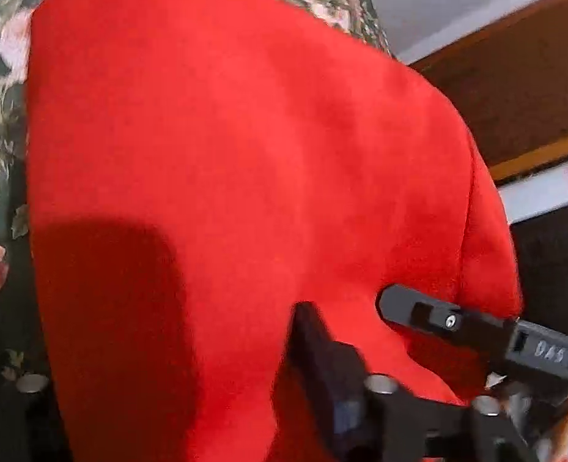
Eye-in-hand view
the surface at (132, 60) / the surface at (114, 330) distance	0.069 metres.
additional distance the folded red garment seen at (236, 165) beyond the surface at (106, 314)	0.020 metres.
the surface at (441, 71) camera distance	1.848 metres.
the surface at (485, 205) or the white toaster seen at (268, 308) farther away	Not in this picture.
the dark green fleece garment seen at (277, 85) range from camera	Not found.
